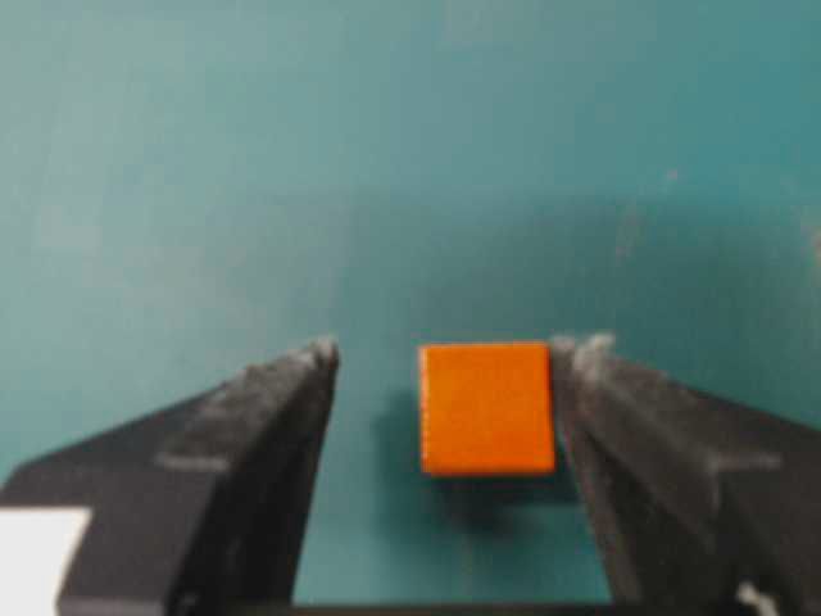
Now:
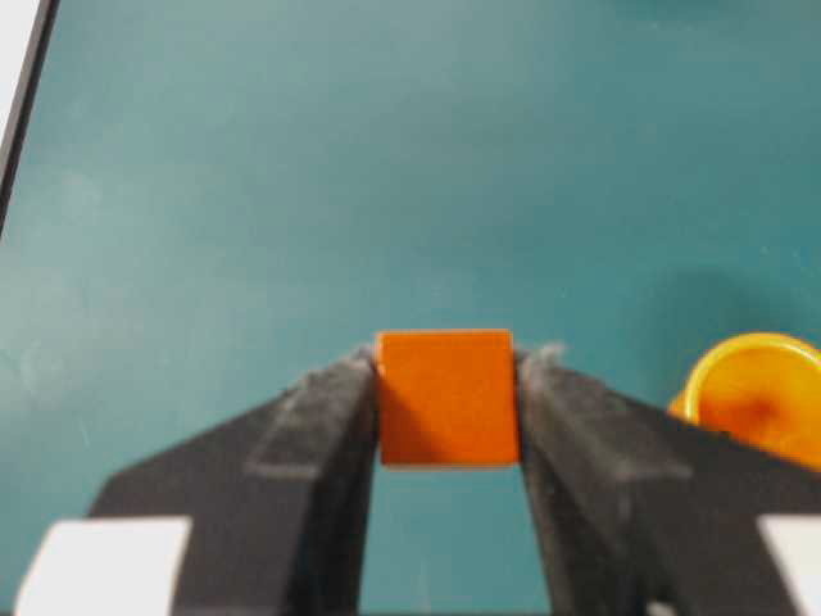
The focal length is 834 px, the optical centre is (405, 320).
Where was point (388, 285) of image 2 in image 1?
[389, 60]
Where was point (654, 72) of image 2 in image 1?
out of view
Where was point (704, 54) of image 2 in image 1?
out of view
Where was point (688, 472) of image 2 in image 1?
on the gripper
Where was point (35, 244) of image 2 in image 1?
out of view
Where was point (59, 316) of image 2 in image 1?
out of view
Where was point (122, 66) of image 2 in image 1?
out of view
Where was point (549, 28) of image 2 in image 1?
out of view
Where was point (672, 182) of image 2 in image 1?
out of view
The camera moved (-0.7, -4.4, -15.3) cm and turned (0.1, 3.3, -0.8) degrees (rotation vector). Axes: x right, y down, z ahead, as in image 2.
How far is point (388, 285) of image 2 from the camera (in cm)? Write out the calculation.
Same point in image 1: (389, 60)
Lens distortion: small
With the camera's turn undone = (389, 60) rotated by (-0.1, -3.3, 0.8) degrees = (344, 60)
Disparity in y = 60 - 285 = -225 px
Pixels from centre = 60 - 320 = -260 px
Depth = (focal length * move down - pixels from centre * move ahead) / disparity = (834 * (-4.4) - (-260) * (-15.3)) / (-225) = (-3669.6 - 3978) / (-225) = -7647.6 / (-225) = 34.0 cm
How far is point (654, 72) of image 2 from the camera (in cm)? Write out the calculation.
Same point in image 1: out of view, so can't triangulate
Estimated depth ≈ 35.2 cm
